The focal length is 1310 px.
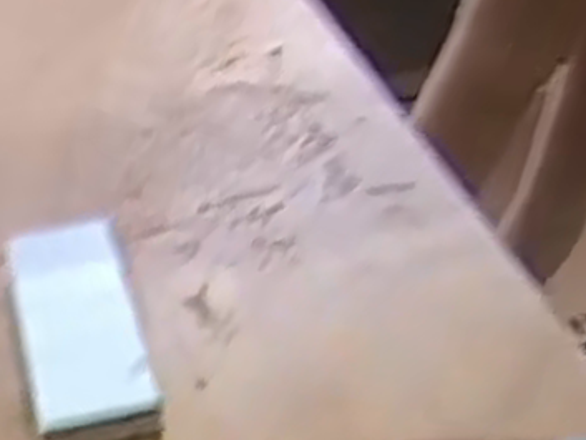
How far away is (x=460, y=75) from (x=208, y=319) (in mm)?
866

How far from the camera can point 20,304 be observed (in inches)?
27.38

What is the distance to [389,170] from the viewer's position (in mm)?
837

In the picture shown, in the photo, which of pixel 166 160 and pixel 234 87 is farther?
pixel 234 87

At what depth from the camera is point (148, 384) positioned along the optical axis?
653 mm

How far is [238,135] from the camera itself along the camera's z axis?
89.1cm

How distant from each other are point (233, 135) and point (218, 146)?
0.064 feet

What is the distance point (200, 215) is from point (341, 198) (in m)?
0.089

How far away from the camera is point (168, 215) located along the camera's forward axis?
0.809 meters

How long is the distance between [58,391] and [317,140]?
0.981 feet

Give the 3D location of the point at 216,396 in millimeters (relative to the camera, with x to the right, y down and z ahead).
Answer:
(-40, 92, 678)

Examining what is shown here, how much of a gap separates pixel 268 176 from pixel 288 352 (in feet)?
0.566

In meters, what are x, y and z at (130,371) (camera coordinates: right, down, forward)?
(-0.083, 0.077, 0.661)

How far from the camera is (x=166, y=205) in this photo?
0.817 meters

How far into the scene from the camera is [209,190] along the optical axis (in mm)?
836

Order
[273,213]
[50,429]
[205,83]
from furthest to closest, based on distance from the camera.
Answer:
[205,83] → [273,213] → [50,429]

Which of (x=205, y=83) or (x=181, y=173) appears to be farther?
(x=205, y=83)

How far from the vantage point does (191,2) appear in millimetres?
1037

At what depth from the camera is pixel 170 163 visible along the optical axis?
2.782 feet

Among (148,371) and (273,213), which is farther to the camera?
(273,213)

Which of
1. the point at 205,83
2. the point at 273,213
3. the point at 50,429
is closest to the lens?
the point at 50,429

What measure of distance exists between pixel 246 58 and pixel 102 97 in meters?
0.112

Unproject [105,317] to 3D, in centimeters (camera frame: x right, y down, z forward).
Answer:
(-10.0, 5.2, 68.8)
